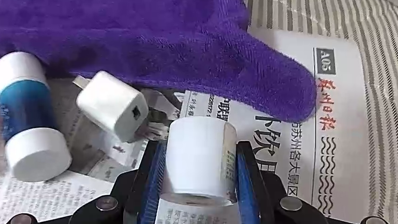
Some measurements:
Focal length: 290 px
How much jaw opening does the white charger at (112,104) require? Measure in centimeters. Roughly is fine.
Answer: Roughly 3 centimeters.
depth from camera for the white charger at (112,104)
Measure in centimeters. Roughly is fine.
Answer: I'd say 14 centimeters.
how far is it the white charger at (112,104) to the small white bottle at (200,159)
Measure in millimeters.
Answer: roughly 66 millimeters
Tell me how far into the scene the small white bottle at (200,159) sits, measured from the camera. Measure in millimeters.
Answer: 96 millimeters.
